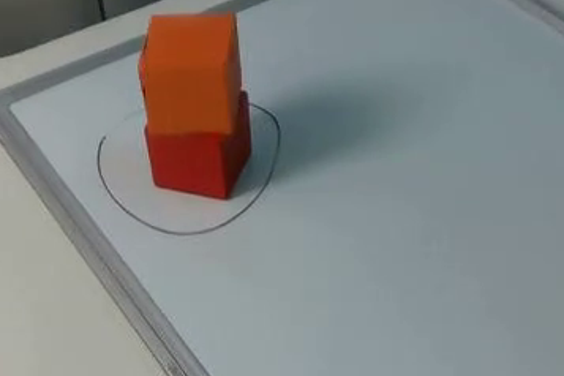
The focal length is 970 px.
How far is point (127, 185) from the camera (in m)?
0.625
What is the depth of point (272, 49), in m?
0.707
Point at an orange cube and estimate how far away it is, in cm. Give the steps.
Position in the image: (190, 63)
Edges: (190, 15), (190, 131)
Size in pixels = 131 − 15 = 116 px
Real size ≈ 6.6 cm
Depth = focal length × real size / size in pixels = 970 × 6.6 / 116 = 55.2 cm
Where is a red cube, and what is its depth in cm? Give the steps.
Position in the image: (193, 163)
Edges: (150, 162), (251, 142)
Size in pixels = √((251 − 150)² + (162 − 142)²) = 103 px
Real size ≈ 6.5 cm
Depth = focal length × real size / size in pixels = 970 × 6.5 / 103 = 61.2 cm
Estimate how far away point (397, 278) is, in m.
0.553
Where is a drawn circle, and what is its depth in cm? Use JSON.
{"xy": [176, 214], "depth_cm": 60.3}
